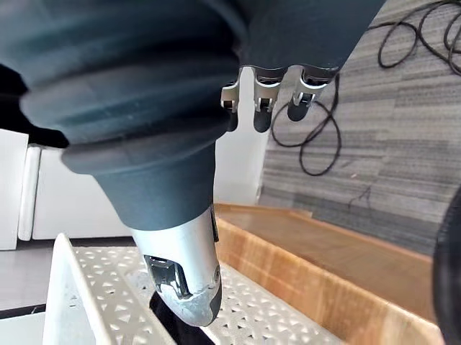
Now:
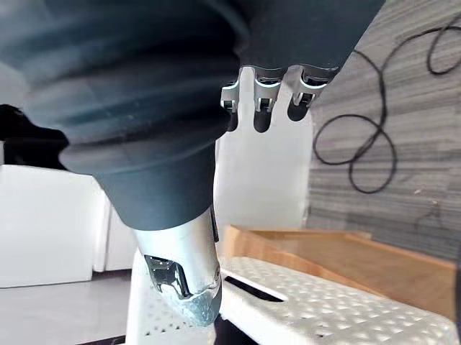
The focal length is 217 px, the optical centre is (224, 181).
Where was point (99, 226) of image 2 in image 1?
[26, 191]
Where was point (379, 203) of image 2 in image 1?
[322, 184]
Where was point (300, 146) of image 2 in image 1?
hidden
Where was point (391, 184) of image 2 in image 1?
[333, 168]
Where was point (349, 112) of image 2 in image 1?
hidden
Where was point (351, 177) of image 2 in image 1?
[301, 159]
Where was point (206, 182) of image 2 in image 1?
on the gripper
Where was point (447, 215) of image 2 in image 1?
[375, 197]
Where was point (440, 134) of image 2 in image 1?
[379, 125]
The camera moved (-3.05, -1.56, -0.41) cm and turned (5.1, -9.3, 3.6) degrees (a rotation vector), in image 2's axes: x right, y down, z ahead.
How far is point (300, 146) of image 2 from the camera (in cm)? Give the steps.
Same point in image 1: hidden, so can't triangulate
Depth ≈ 72.7 cm
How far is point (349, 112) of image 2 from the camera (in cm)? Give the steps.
Same point in image 1: hidden, so can't triangulate
Depth ≈ 69.9 cm
